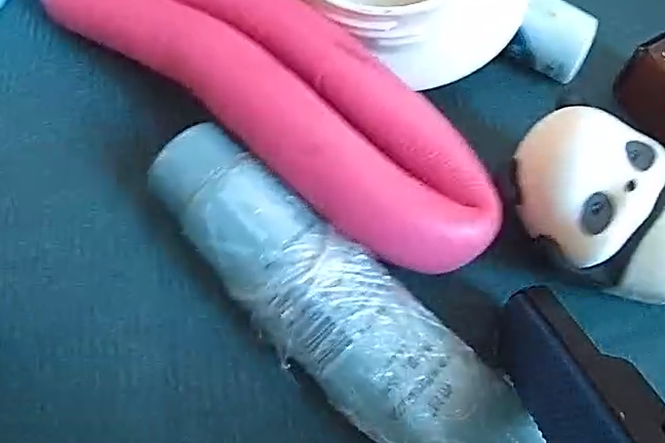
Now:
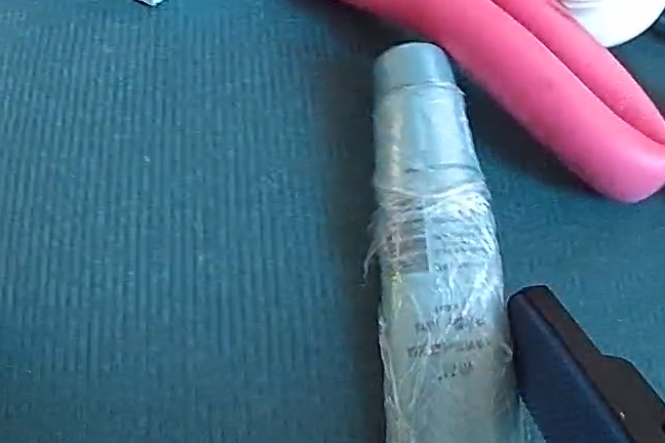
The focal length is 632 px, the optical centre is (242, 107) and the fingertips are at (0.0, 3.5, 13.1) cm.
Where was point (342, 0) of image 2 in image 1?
[120, 52]
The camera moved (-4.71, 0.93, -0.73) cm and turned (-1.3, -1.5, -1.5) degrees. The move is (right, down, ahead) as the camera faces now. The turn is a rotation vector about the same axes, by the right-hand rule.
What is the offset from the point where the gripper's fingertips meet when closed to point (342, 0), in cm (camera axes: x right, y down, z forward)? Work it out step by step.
Match in image 1: (120, 52)
Lens distortion: small
With the camera's turn undone = (120, 52) rotated by (1.3, 1.5, 1.5) degrees = (138, 35)
Shift in x = 138 − 342 = -204 px
Pixels from centre = 138 − 242 = -104 px
Depth = (focal length × move right − pixels from centre × move ahead) ÷ shift = (632 × (-4.71) − (-104) × (-0.73)) ÷ (-204) = (-2976.72 − 75.92) ÷ (-204) = -3052.64 ÷ (-204) = 15.0 cm
Right of the camera = (x − centre x) × depth ÷ focal length = (342 − 242) × 15.0 ÷ 632 = 2.4 cm
Down from the camera = (y − centre y) × depth ÷ focal length = (0 − 107) × 15.0 ÷ 632 = -2.5 cm
From the fingertips = (right, down, depth) − fingertips = (2.4, -2.5, 15.0) − (0.0, 3.5, 13.1) = (2.4, -6.0, 1.9) cm
Between the fingers? no
